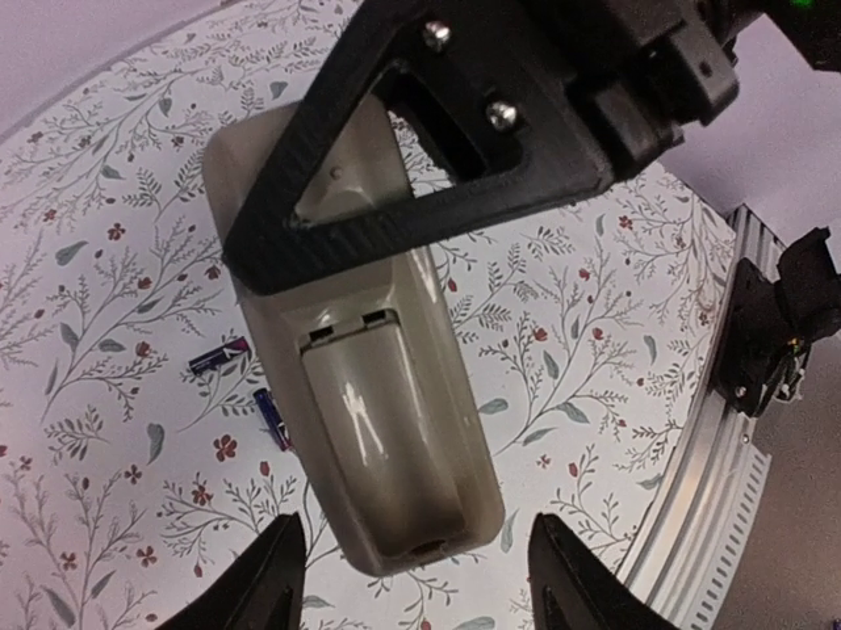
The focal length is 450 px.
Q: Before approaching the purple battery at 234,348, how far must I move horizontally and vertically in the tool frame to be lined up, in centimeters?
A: Left: 12.5 cm / down: 5.9 cm
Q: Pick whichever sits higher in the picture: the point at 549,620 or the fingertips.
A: The fingertips
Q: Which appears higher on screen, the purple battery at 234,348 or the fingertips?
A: The purple battery at 234,348
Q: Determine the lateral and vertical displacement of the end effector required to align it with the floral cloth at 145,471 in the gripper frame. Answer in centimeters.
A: Left: 17.8 cm / down: 11.2 cm
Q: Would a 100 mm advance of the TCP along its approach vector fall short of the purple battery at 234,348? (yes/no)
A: Yes
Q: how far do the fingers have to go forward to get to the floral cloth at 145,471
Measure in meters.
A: About 0.113 m
